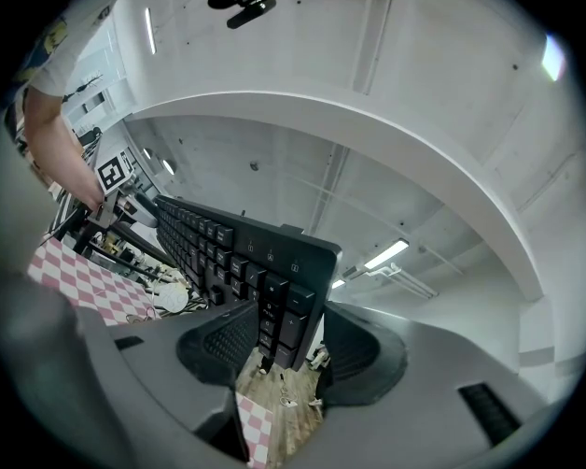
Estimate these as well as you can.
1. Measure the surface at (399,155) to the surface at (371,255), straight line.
About 3.34 m apart.
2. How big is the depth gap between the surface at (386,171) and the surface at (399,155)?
The surface at (386,171) is farther by 1.21 m.
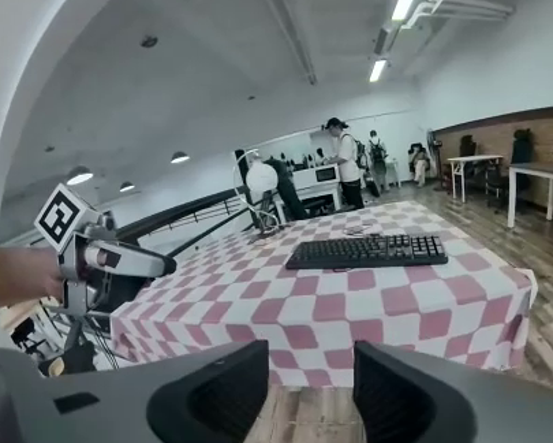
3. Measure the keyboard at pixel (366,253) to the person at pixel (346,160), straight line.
About 2.51 m apart.
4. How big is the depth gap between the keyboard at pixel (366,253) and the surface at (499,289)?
The keyboard at pixel (366,253) is farther by 0.27 m.
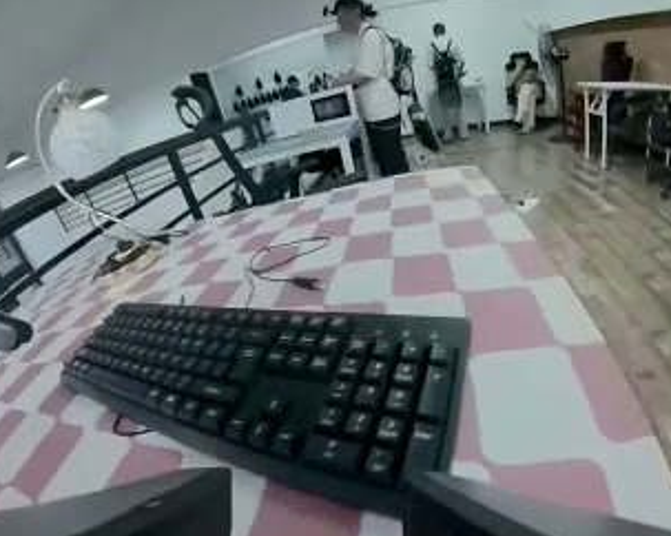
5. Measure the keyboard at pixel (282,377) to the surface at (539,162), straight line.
About 3.92 m apart.
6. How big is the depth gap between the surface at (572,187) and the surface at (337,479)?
The surface at (572,187) is farther by 2.37 m.
